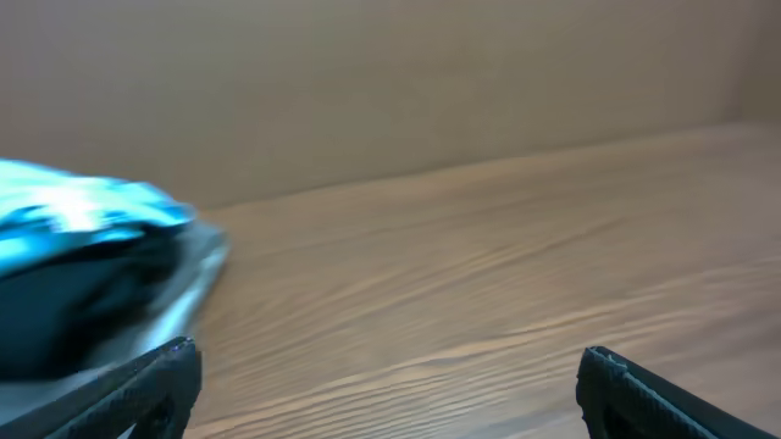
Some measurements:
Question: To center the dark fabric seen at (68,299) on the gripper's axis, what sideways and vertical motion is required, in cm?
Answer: 19.5 centimeters left, 7.5 centimeters down.

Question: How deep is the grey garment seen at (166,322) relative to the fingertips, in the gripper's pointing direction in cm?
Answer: ~18.5 centimeters.

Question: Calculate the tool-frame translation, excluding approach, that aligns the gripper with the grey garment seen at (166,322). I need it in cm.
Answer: 18.7 centimeters left, 14.8 centimeters down.

